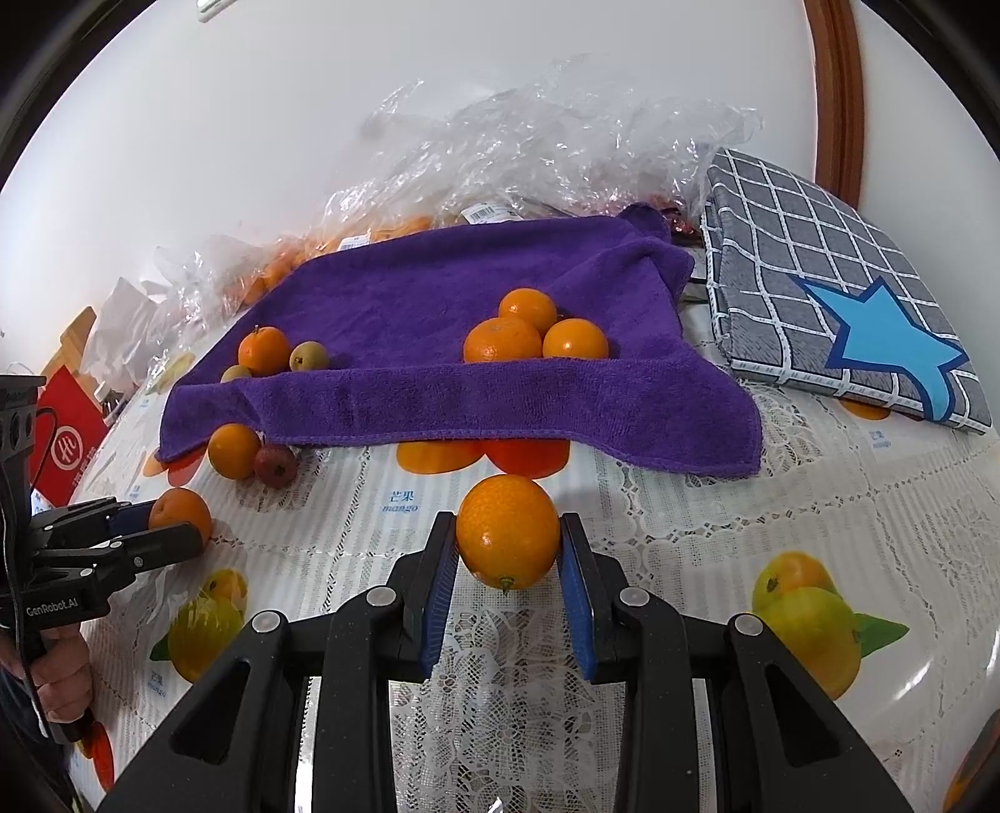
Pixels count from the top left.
Is the orange located at (508, 520)'s width under 3 inches? Answer yes or no.
Answer: Yes.
Need depth of the grey checked cushion located at (779, 235) from the camera.
Answer: 9.3 inches.
Compare the orange located at (508, 520) with the purple towel located at (394, 309): which one is closer to the camera?
Answer: The orange.
Please determine how far apart the grey checked cushion located at (779, 235) and the orange located at (508, 520) are.
Answer: 12.7 inches.
